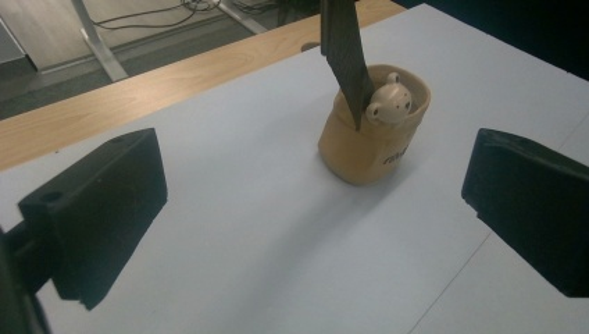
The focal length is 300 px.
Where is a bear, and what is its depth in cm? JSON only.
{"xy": [388, 103], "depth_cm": 20.0}
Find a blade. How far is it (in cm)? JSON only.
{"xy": [345, 56], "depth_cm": 14.8}
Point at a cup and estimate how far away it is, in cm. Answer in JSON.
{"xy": [372, 142], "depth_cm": 23.3}
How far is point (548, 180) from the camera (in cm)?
6.5
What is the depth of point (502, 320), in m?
0.214
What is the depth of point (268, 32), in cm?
47.1
